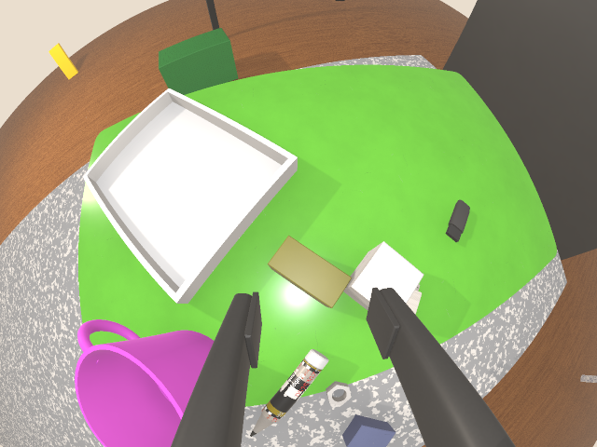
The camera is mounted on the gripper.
[request] Which one's further back, the plug at (x=458, y=221) or the nut at (x=339, y=399)? Reply in plain English.
[reply] Of the plug at (x=458, y=221) and the nut at (x=339, y=399), the one with the larger depth is the plug.
[request] Depth of the block at (x=309, y=272) from the viewer? A rough figure will do. Reply in plain English.
[reply] The block at (x=309, y=272) appears at a camera distance of 17 centimetres.
[request] the depth at the marker at (x=291, y=390)? A rough figure will do. Reply in plain English.
[reply] Looking through the camera, the marker at (x=291, y=390) is about 15 centimetres away.
[request] In the actual world, the tray at (x=186, y=188) is how far from the block at (x=309, y=272)? A rough figure will do. Reply in plain English.
[reply] The tray at (x=186, y=188) and the block at (x=309, y=272) sit about 15 centimetres from each other.
[request] What's the depth of point (x=361, y=214) in this frame? A rough figure will do. Reply in plain English.
[reply] In camera coordinates, point (x=361, y=214) has a depth of 22 centimetres.
[request] What's the depth of point (x=443, y=105) in this frame? A rough figure will do. Reply in plain English.
[reply] The depth of point (x=443, y=105) is 28 centimetres.
